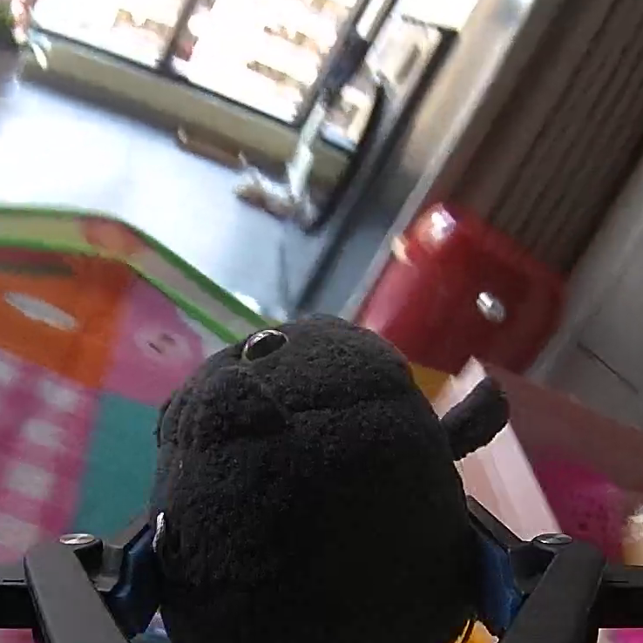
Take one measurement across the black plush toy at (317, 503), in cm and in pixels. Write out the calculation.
True span ~ 5.4 cm
Edge pixels: (154, 518), (463, 490)
Apparent span = sqrt((463 - 154)**2 + (518 - 490)**2) = 310 px
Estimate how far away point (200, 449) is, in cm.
10.8
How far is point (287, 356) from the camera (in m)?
0.115
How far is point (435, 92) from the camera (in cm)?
134.2
